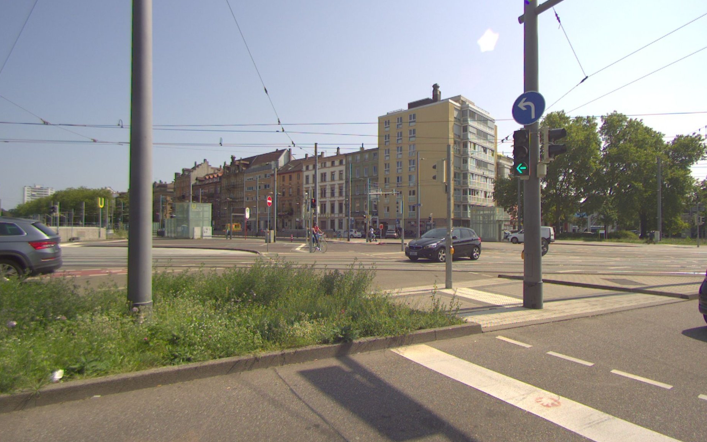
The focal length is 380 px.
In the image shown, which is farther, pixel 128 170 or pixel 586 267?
pixel 586 267

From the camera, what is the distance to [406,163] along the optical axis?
6977 cm

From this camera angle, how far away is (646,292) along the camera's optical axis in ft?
27.0

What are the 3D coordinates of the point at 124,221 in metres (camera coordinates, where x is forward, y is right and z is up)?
(5.04, -3.02, 0.00)

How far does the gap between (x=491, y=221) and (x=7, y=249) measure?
45859 millimetres

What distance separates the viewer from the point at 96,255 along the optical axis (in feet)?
59.6

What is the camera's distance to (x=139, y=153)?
16.7ft

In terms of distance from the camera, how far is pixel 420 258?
17.0 m

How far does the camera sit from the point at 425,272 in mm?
12195

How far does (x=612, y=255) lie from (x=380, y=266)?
1411 cm

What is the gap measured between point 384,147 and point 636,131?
42384mm

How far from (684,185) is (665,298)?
69.0m

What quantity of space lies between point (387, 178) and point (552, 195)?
1122 inches

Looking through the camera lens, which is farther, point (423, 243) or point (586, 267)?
point (423, 243)

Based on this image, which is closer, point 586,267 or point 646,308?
point 646,308

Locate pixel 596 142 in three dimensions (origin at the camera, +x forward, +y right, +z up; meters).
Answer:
(58.63, 38.32, 11.88)

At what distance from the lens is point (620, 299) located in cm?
744

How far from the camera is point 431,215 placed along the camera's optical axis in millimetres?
65850

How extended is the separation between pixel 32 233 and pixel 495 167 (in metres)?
80.3

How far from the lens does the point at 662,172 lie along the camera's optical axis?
55.9 metres

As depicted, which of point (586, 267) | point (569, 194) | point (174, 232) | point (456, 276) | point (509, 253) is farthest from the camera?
point (569, 194)

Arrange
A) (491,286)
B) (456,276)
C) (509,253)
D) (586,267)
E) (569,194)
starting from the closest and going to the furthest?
(491,286), (456,276), (586,267), (509,253), (569,194)

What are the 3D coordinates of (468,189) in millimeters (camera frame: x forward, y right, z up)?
(67175, 20781, 5349)
